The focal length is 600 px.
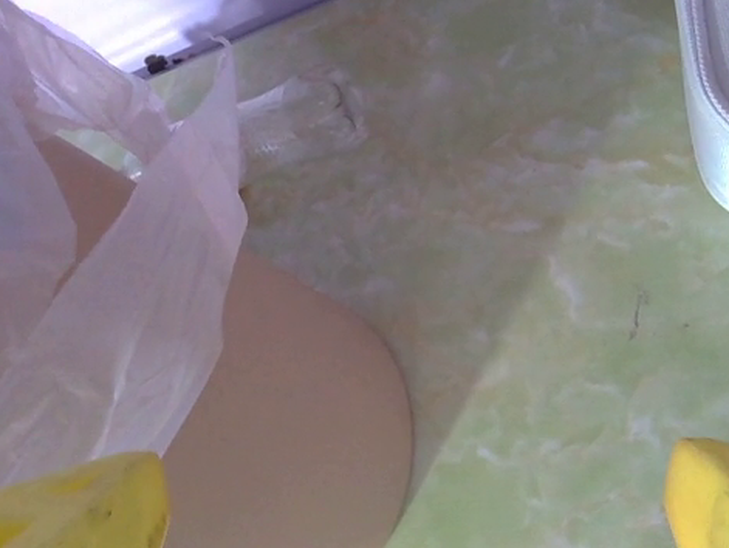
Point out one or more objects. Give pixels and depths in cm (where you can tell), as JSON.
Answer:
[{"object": "clear bag", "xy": [90, 270]}, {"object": "bin", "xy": [290, 471], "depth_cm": 23.9}]

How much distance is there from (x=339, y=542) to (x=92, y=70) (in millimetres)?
224

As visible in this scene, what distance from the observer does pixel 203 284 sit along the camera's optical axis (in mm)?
160

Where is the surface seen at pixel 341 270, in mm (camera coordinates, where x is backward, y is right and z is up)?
(-406, -15, 3)

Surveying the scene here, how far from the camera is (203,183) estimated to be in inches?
6.35

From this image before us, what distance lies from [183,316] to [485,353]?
21.9 cm

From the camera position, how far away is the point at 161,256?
14.9 centimetres

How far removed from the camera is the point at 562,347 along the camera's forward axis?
1.044ft

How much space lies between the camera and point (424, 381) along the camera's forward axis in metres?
0.353

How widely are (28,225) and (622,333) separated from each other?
0.887ft

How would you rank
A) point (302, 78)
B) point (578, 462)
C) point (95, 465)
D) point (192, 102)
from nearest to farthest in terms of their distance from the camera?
point (95, 465), point (578, 462), point (302, 78), point (192, 102)

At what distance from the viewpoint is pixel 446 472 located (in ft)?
1.085

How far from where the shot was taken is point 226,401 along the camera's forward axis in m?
0.208

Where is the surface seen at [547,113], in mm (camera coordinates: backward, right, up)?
(-363, 113, 99)

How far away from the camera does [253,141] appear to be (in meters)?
0.439

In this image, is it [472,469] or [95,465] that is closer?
[95,465]

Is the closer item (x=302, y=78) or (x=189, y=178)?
(x=189, y=178)

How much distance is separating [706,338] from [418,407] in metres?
0.157
